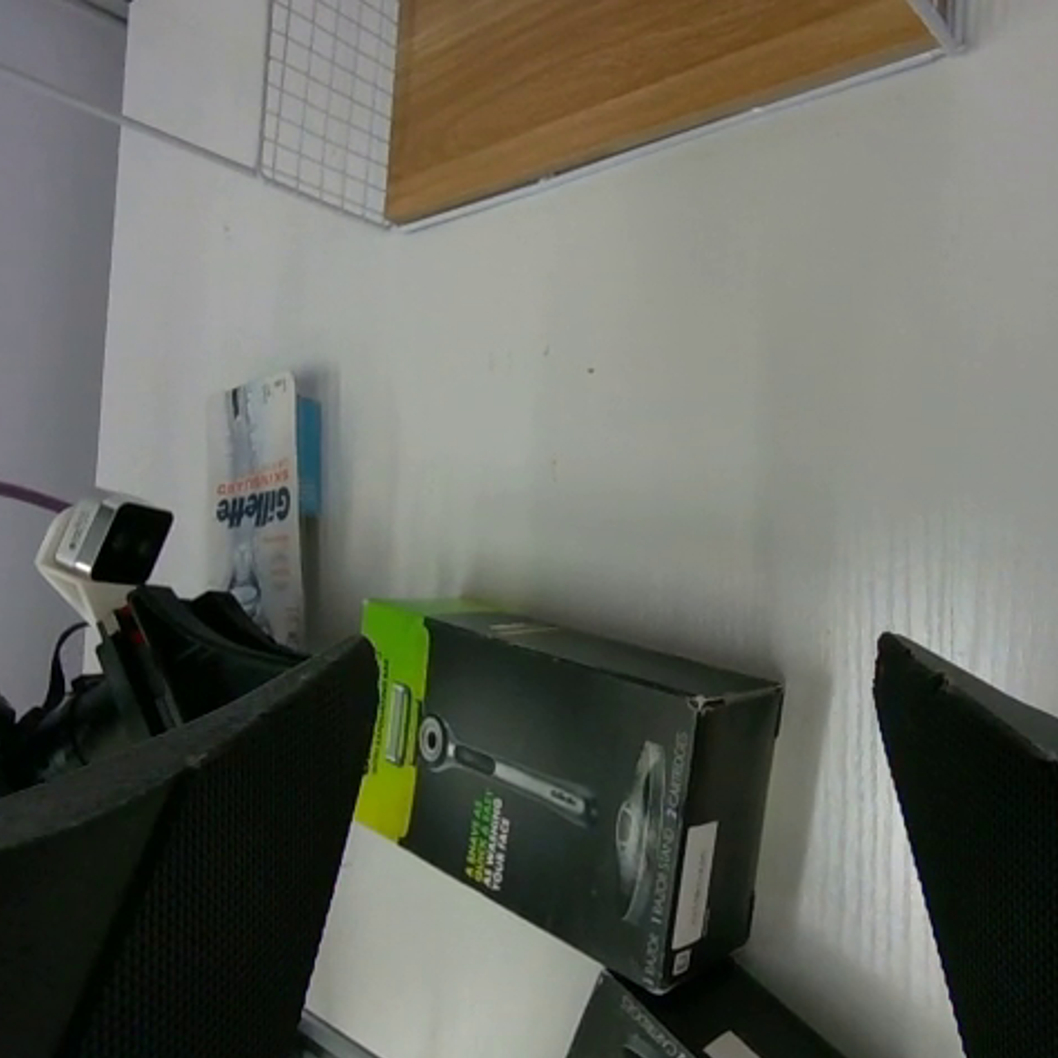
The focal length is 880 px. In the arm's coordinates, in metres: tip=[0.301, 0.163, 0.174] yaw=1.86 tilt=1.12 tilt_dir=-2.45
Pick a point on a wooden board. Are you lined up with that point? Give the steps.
Wooden board: at (518, 90)
Going straight down, the gripper lands at: (948, 646)
Offset right in the image ≈ -0.176 m
Offset up in the image ≈ 0.252 m
Image right, in the arm's axes = (cos(yaw), sin(yaw)) = (cos(1.86), sin(1.86)) = (-0.285, 0.958)
Image up, in the arm's axes = (-sin(yaw), cos(yaw)) = (-0.958, -0.285)
Move = offset right * image right + offset up * image up = -0.176 * (-0.285, 0.958) + 0.252 * (-0.958, -0.285) = (-0.191, -0.240) m
Goal = tip + move = (0.301, 0.163) + (-0.191, -0.240) = (0.110, -0.077) m
Length of the move = sqrt((-0.191)^2 + (-0.240)^2) = 0.307 m
Lined up (within 0.02 m)? 0.307 >= 0.02, so no
